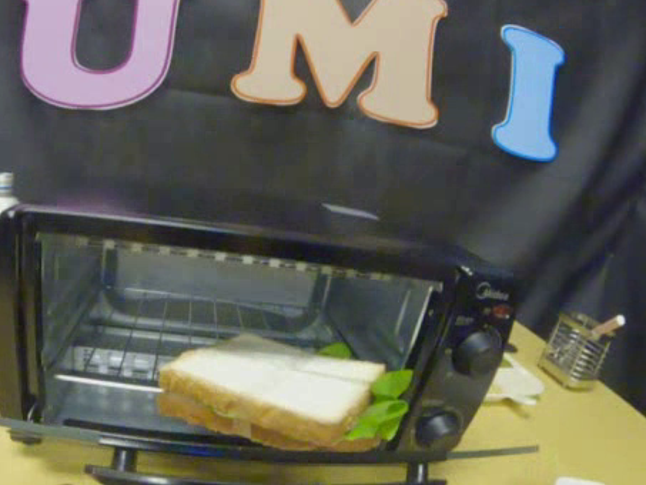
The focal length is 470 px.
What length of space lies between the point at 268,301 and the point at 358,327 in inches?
4.95

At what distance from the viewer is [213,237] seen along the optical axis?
23.8 cm

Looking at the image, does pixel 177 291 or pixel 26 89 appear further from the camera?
pixel 26 89

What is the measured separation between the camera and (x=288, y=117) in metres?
0.726

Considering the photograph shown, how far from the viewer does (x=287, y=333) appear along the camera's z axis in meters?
0.438

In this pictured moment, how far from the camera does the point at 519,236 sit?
891 millimetres

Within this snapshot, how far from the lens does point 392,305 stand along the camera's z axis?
0.321m

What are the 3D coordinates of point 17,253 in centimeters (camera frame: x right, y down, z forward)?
(-15.3, 0.2, 20.2)

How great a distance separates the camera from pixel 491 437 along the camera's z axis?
41.0 cm

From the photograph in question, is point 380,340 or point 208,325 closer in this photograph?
point 380,340

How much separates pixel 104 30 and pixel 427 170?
0.597m

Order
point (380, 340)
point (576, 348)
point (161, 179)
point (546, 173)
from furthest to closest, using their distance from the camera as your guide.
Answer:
point (546, 173) > point (161, 179) > point (576, 348) > point (380, 340)

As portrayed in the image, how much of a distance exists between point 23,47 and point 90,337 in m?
0.615

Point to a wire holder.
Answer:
(579, 348)

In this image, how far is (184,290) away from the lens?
0.442m

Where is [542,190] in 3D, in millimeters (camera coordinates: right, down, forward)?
(455, -134, 882)

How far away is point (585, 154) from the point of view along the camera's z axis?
0.892m

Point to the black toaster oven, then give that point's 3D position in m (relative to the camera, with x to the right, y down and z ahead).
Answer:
(479,291), at (0.096, 0.030, 0.270)

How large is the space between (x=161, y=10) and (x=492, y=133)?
61.7cm
